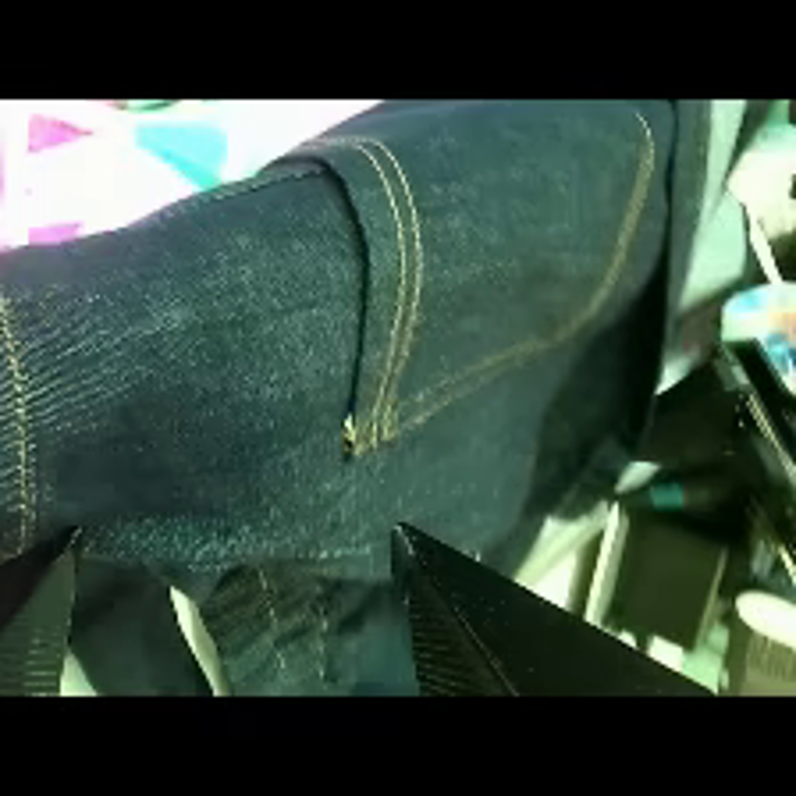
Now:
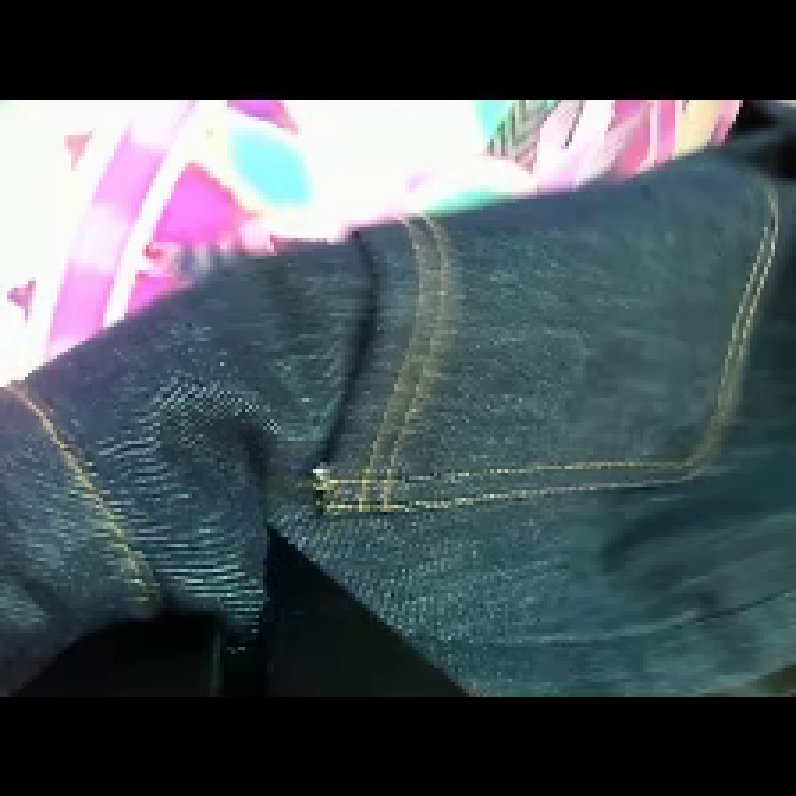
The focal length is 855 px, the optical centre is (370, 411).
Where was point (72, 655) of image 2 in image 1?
on the gripper
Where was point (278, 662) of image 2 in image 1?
on the gripper
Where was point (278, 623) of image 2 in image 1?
on the gripper
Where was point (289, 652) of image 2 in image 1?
on the gripper
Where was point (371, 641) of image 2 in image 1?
on the gripper
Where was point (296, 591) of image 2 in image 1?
on the gripper
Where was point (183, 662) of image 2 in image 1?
on the gripper
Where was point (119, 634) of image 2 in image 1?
on the gripper
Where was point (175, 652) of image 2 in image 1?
on the gripper
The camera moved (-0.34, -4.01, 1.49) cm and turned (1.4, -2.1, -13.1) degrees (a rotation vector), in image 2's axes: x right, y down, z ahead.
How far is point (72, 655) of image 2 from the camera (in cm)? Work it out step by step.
Same point in image 1: it moves with the camera, so can't triangulate
Depth: about 10.5 cm
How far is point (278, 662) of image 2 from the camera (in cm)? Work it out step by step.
Same point in image 1: it moves with the camera, so can't triangulate
Depth: about 10.8 cm
